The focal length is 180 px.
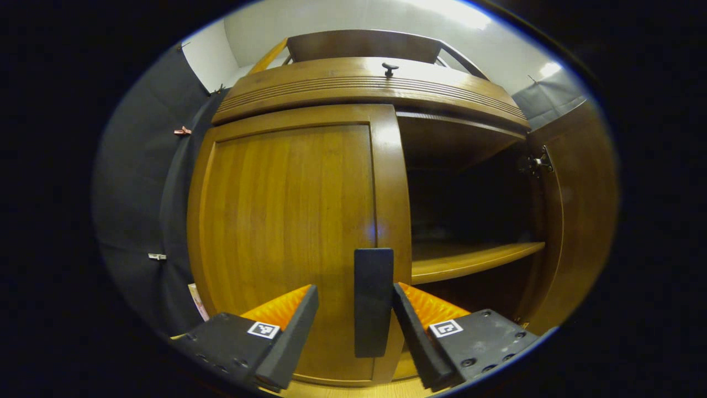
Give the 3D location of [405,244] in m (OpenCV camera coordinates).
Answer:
(0.053, 0.048, 0.165)

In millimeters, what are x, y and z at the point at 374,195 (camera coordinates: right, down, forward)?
(23, -6, 172)

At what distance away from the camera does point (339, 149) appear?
178 mm

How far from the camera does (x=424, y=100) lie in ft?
0.597

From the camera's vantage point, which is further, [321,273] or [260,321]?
[321,273]

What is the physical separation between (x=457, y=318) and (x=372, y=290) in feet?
0.238

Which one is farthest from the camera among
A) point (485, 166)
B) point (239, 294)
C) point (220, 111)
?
point (485, 166)

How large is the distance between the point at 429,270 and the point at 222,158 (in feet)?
0.981

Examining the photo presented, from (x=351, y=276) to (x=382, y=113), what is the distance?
0.208 metres

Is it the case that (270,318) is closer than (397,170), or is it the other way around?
(270,318)

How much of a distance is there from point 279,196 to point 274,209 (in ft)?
0.052

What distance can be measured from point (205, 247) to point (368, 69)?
36.4 centimetres

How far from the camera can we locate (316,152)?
17.7 cm

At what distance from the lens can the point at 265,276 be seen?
158 millimetres

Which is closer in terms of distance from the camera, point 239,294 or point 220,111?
point 239,294

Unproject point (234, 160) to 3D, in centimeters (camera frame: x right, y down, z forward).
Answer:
(-14.3, -5.7, 17.6)

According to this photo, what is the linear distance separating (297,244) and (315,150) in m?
0.112

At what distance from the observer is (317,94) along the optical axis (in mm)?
186

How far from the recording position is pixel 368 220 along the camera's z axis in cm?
16.9

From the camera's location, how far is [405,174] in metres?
0.175

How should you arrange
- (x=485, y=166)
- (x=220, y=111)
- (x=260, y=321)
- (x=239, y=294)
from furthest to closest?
(x=485, y=166) → (x=220, y=111) → (x=239, y=294) → (x=260, y=321)

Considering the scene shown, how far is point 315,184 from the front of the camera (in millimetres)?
173

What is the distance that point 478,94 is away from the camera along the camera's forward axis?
185 mm
